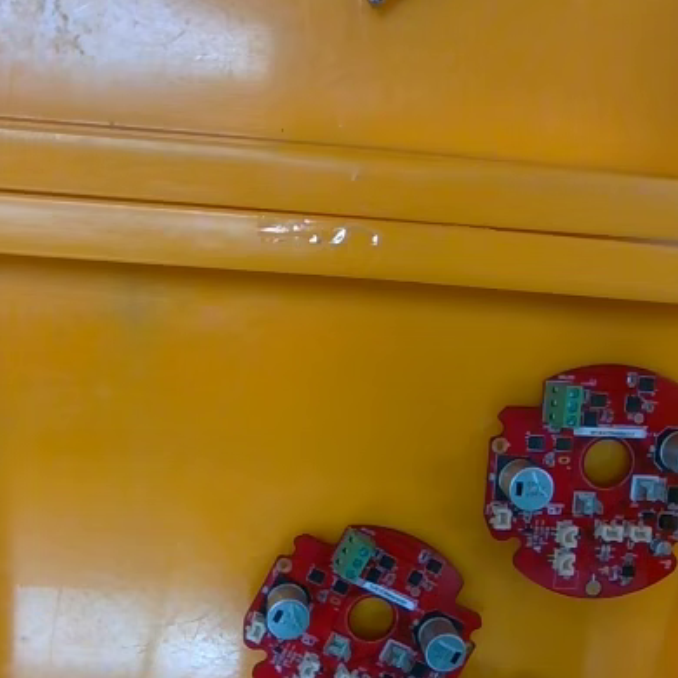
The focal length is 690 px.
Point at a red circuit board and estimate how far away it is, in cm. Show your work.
Pixel: (640, 407)
Edge pixels: (602, 365), (602, 597)
Apparent size = 597 - 365 = 232 px
Physical size ~ 9.1 cm
Distance = focal length * physical size / apparent size = 690 * 9.1 / 232 = 27.1 cm
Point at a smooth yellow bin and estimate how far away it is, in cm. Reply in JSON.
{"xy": [197, 249], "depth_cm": 17.5}
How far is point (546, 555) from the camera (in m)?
0.262
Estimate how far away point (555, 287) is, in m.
0.182
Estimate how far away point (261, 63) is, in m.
0.221
